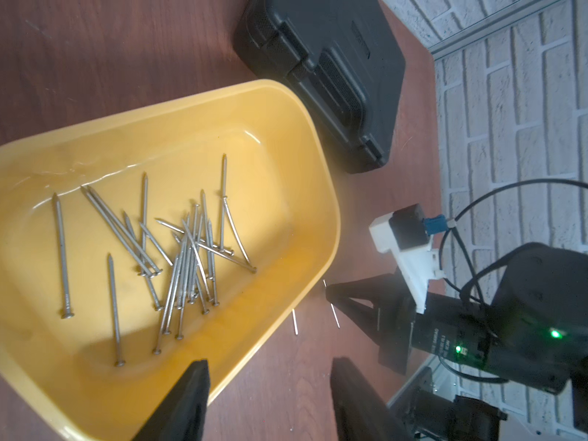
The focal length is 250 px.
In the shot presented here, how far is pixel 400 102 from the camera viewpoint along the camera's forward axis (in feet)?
1.787

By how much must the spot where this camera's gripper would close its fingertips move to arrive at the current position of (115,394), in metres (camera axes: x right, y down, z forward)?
(-0.112, 0.057, 0.059)

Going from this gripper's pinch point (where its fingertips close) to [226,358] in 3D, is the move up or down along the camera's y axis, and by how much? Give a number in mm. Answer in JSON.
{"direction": "down", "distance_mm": 38}

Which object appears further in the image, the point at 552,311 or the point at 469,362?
the point at 469,362

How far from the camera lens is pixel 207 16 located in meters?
0.233

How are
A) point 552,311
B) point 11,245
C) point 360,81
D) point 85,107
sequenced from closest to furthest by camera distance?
point 11,245, point 85,107, point 552,311, point 360,81

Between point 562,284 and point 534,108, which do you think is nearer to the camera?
point 562,284

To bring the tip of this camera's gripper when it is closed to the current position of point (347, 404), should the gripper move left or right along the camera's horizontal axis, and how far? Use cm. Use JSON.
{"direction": "right", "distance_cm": 2.5}

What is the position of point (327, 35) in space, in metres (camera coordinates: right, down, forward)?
(0.033, -0.173, 0.256)

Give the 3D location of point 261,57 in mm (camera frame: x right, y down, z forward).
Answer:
(-33, -148, 243)

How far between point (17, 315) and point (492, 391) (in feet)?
3.071

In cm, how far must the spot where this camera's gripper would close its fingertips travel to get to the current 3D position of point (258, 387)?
20.2

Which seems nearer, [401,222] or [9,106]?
[9,106]

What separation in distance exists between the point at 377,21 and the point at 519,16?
0.519m

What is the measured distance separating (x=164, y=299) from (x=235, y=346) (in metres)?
0.069

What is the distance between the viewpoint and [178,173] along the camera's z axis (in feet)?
0.670

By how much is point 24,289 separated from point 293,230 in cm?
22.5

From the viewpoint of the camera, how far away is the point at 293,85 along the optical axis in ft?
0.858

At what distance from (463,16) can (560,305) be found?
69.7 cm

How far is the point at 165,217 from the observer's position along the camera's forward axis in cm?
19.5

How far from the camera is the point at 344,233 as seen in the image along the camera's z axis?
0.380 m

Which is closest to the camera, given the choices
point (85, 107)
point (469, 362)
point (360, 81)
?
point (85, 107)

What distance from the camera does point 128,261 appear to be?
6.87 inches

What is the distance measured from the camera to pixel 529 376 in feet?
0.744

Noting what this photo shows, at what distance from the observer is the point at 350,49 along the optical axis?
0.284m

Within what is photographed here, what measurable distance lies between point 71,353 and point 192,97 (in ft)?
0.569

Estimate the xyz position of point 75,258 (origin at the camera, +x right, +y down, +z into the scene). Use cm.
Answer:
(-14.7, 2.4, 15.2)
